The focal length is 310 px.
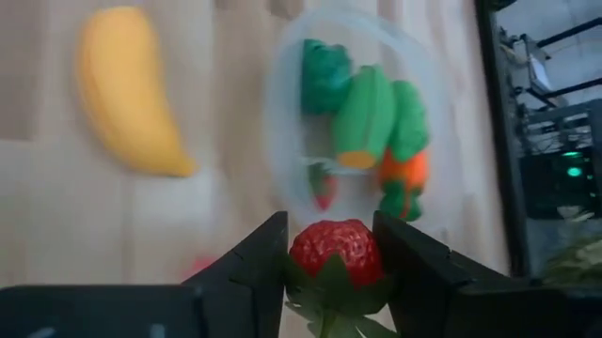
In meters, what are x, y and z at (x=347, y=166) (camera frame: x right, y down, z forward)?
(0.033, -0.003, 0.224)

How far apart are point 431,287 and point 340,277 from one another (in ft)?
0.08

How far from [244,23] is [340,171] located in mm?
133

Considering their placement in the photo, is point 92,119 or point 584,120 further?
point 584,120

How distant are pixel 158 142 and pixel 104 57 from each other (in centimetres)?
4.5

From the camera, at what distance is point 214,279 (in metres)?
0.06

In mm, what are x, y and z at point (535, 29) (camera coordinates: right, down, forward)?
(2154, -1310, 2803)

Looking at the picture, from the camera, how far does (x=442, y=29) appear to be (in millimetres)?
391

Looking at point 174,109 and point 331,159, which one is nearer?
point 174,109

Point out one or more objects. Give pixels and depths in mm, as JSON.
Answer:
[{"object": "red strawberry", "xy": [335, 249], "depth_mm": 87}]

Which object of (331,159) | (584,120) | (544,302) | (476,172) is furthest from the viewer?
(584,120)

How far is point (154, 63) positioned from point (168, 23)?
1.86 inches

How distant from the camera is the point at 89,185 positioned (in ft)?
0.51

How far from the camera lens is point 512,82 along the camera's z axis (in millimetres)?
2672

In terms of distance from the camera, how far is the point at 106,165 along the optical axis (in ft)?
0.53

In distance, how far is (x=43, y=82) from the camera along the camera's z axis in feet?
0.50

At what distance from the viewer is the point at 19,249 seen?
138 mm

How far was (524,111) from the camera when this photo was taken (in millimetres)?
2757
